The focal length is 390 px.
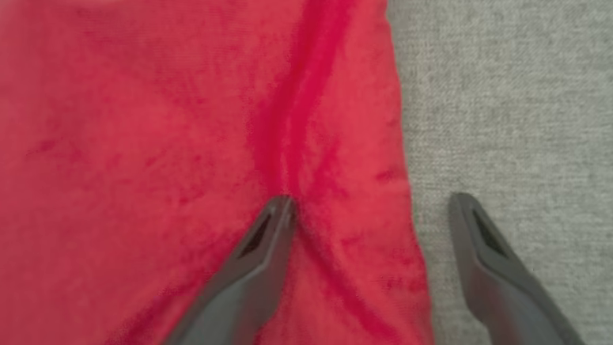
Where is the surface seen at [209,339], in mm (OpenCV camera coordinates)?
(-17, 29, 70)

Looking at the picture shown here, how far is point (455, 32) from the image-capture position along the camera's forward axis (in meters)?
0.108

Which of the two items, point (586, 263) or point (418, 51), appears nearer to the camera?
point (586, 263)

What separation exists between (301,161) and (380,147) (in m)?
0.022

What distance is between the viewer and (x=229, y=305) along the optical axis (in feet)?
0.249

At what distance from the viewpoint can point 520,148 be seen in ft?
0.308

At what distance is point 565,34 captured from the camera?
0.100 meters

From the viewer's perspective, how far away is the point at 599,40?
0.318ft

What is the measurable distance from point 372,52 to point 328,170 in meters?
0.033

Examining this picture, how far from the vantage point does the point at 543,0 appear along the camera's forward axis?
105 millimetres

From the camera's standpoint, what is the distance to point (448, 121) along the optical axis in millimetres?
101

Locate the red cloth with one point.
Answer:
(86, 168)

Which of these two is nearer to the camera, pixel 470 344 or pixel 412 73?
pixel 470 344

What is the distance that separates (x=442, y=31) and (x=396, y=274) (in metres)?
0.071

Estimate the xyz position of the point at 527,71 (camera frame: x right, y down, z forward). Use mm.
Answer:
(60, -27, 100)

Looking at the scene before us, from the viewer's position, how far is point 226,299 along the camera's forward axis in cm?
7.7

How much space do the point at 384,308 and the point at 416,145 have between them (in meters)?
0.042
